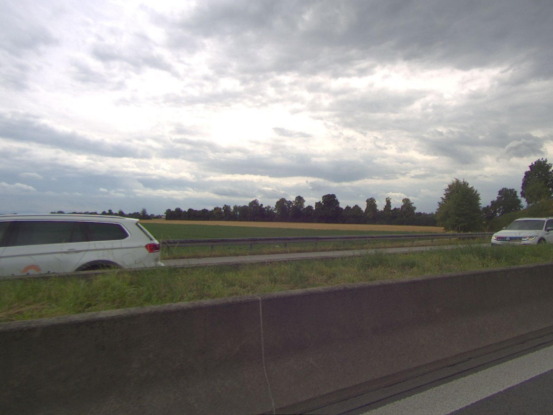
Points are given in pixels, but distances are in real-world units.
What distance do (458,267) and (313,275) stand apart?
2258mm

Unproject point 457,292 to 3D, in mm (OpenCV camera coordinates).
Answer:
(2055, 926, 3772)

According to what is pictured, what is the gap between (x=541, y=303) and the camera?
463cm

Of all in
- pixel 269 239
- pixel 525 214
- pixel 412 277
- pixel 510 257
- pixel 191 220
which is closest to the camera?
pixel 412 277

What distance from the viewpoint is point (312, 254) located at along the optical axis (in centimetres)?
530

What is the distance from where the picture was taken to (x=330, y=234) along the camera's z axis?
19217 mm

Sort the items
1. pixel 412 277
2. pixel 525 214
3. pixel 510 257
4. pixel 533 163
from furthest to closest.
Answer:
pixel 533 163
pixel 525 214
pixel 510 257
pixel 412 277

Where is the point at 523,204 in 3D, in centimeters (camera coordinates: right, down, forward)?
(3609, -38, 4835)

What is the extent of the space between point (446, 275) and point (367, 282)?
116 cm

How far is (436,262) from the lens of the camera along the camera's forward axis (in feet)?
16.1

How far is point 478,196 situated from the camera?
5122 cm

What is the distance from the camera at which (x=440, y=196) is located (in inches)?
2136

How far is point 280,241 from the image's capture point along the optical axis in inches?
278

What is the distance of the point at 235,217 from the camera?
6.90 metres

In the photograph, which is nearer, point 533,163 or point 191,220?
point 191,220

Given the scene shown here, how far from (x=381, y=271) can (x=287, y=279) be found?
1.19 meters

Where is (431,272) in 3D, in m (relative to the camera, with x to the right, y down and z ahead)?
(1.77, 0.71, 3.81)

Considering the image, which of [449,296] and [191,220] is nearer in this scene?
[449,296]

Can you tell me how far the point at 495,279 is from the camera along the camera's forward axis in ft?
13.8

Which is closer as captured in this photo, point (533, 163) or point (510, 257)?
point (510, 257)

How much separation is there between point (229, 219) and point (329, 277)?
3494 millimetres

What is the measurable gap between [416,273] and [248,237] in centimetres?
355

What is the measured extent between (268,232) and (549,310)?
4.76m
